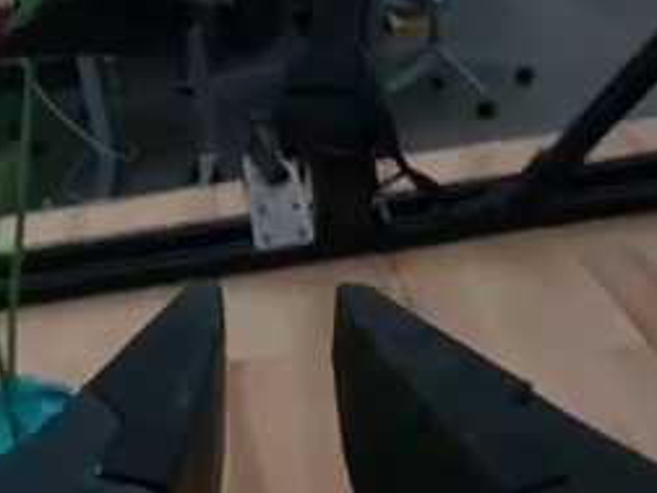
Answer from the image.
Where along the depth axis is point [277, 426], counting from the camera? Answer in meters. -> About 0.542 m from the camera.
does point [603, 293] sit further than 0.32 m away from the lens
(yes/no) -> Yes.
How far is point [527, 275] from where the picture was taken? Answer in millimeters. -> It's 667 mm away.
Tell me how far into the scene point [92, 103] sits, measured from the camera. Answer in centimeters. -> Maybe 303.6 cm.
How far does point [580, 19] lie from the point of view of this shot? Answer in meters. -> 3.806 m or so.
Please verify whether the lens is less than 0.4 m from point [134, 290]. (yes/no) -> No.
